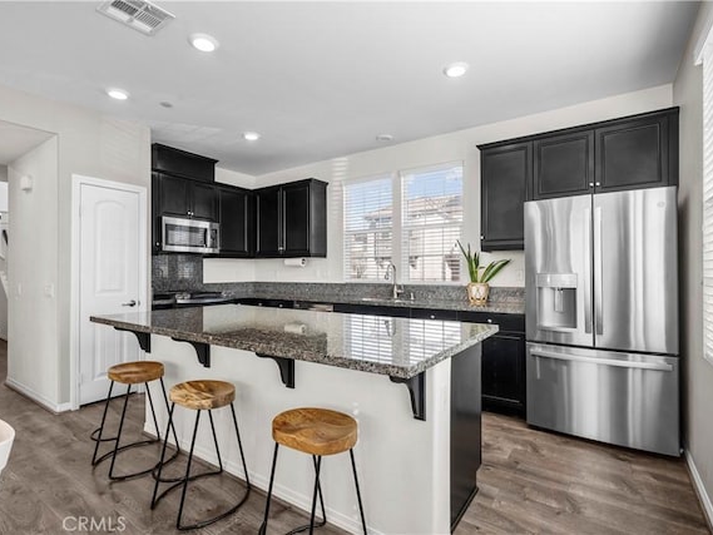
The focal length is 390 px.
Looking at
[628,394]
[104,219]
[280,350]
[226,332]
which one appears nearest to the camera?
[280,350]

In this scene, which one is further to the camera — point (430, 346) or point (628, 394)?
point (628, 394)

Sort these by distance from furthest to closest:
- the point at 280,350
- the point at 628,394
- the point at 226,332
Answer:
the point at 628,394 > the point at 226,332 > the point at 280,350

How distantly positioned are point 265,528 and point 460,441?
949 mm

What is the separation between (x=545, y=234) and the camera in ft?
9.92

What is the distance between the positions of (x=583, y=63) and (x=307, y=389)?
2871 mm

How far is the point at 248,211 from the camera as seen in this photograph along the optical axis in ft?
18.1

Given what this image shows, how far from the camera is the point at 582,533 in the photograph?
1.85 metres

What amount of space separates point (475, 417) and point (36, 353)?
157 inches

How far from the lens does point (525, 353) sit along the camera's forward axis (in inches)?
125

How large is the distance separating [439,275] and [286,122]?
7.38 ft

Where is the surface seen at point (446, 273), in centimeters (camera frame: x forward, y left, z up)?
(427, -98, -7)

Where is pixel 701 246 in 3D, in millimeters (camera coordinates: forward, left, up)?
(2207, -1926, 119)

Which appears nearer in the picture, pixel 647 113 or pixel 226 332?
pixel 226 332

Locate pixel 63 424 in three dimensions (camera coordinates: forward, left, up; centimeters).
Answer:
(314, 234, -125)

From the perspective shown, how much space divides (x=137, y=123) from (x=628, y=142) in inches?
170

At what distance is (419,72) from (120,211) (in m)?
3.00

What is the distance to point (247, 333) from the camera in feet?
5.91

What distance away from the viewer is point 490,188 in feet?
11.8

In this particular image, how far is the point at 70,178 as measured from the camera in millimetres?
3456

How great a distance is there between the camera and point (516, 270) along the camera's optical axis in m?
3.80

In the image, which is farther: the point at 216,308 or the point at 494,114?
the point at 494,114

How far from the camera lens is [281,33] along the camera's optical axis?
244cm
